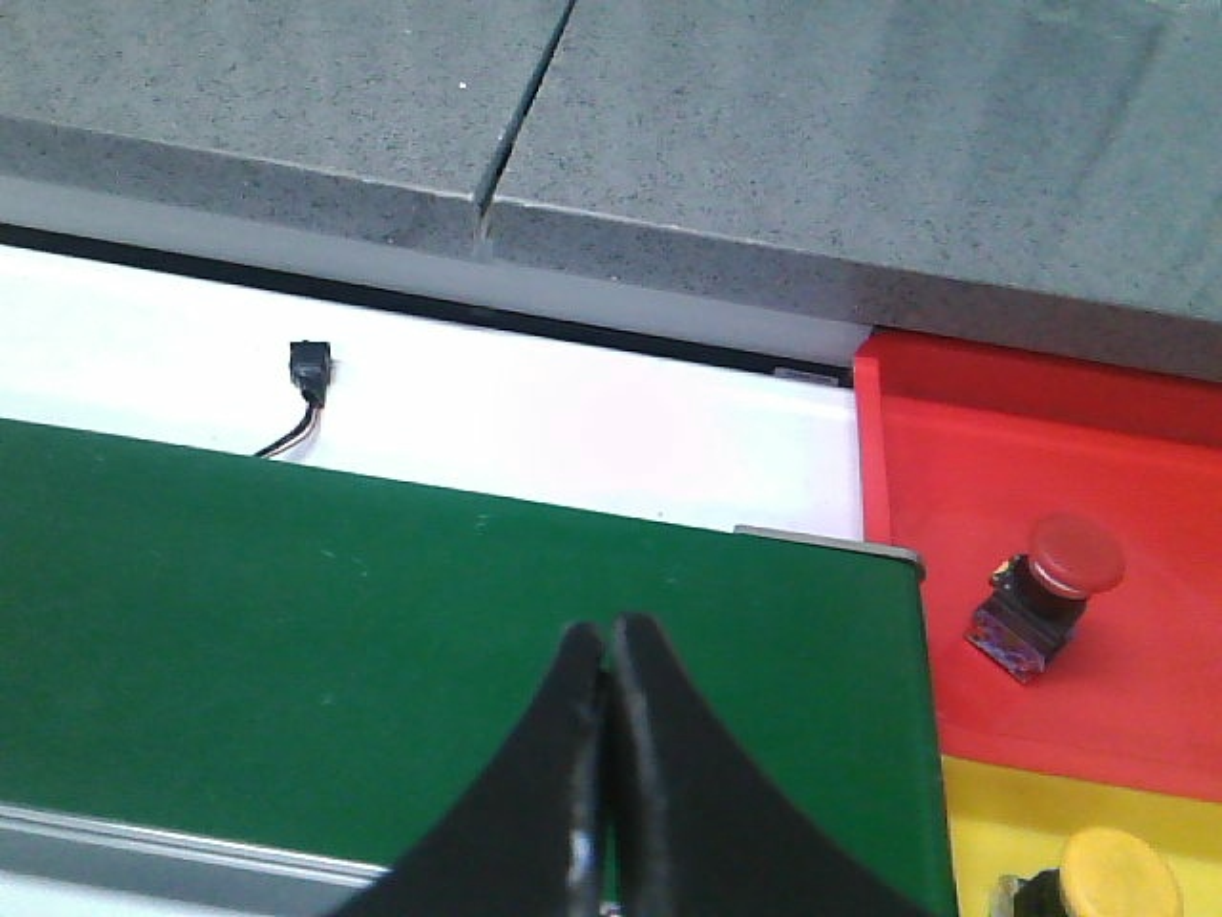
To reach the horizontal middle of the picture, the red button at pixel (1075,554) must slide left.
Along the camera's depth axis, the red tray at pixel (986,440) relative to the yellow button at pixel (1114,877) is farther.
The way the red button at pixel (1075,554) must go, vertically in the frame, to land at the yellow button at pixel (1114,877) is down.
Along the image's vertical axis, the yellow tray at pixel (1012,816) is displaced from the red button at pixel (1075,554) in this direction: down.
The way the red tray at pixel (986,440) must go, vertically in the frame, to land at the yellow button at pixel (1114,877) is down.
